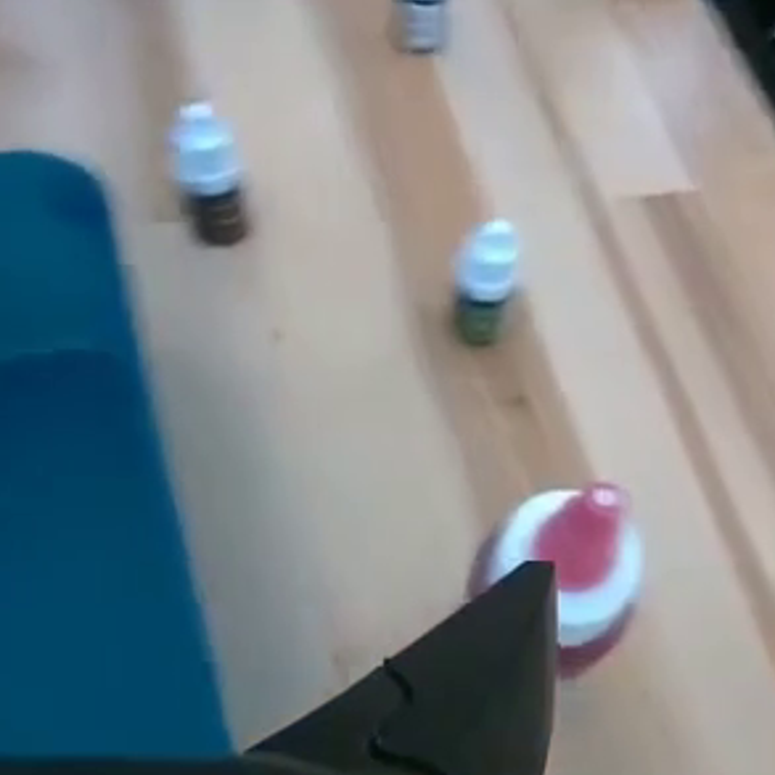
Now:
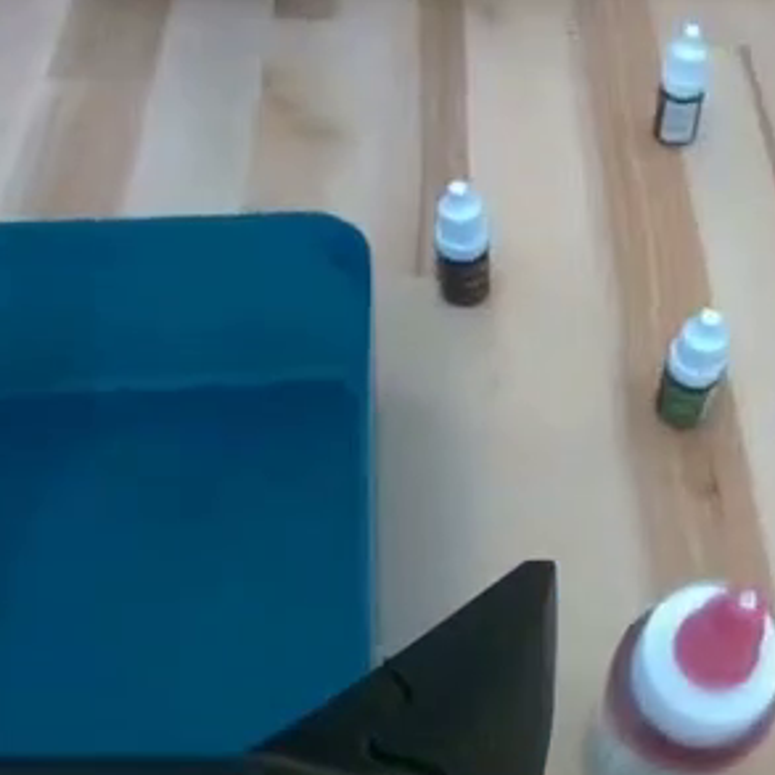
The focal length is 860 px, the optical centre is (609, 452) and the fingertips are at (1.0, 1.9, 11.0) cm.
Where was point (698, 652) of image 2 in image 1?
[560, 560]
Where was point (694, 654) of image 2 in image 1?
[557, 561]
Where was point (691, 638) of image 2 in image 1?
[552, 547]
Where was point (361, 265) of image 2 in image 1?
[100, 210]
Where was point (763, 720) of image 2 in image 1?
[625, 610]
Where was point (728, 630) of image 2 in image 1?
[588, 533]
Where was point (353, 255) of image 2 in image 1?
[87, 199]
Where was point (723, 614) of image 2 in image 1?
[582, 516]
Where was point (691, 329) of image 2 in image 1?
[478, 241]
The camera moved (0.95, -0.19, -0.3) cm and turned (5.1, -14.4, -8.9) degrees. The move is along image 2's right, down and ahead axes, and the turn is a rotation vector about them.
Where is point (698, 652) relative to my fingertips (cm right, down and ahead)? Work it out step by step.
In image 1: (560, 560)
Lens distortion: small
With the camera's turn undone = (560, 560) rotated by (-5.1, 14.4, 8.9) degrees = (756, 649)
Disparity in x = 756 − 698 = 58 px
Pixels from centre = 756 − 609 = 147 px
Depth = (focal length × move right − pixels from centre × move ahead) ÷ disparity = (860 × 0.95 − 147 × (-0.3)) ÷ 58 = (817 − (-44.1)) ÷ 58 = 861.1 ÷ 58 = 14.8 cm
Right of the camera = (x − centre x) × depth ÷ focal length = (698 − 609) × 14.8 ÷ 860 = 1.5 cm
Down from the camera = (y − centre y) × depth ÷ focal length = (652 − 452) × 14.8 ÷ 860 = 3.4 cm
From the fingertips = (right, down, depth) − fingertips = (1.5, 3.4, 14.8) − (1.0, 1.9, 11.0) = (0.5, 1.5, 3.8) cm
Between the fingers? no
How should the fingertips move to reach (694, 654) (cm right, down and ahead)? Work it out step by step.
In image 1: (557, 561)
Lens distortion: small
With the camera's turn undone = (557, 561) rotated by (-5.1, 14.4, 8.9) degrees = (752, 650)
Disparity in x = 752 − 694 = 58 px
Pixels from centre = 752 − 609 = 143 px
Depth = (focal length × move right − pixels from centre × move ahead) ÷ disparity = (860 × 0.95 − 143 × (-0.3)) ÷ 58 = (817 − (-42.9)) ÷ 58 = 859.9 ÷ 58 = 14.8 cm
Right of the camera = (x − centre x) × depth ÷ focal length = (694 − 609) × 14.8 ÷ 860 = 1.5 cm
Down from the camera = (y − centre y) × depth ÷ focal length = (654 − 452) × 14.8 ÷ 860 = 3.5 cm
From the fingertips = (right, down, depth) − fingertips = (1.5, 3.5, 14.8) − (1.0, 1.9, 11.0) = (0.5, 1.6, 3.8) cm
Between the fingers? no
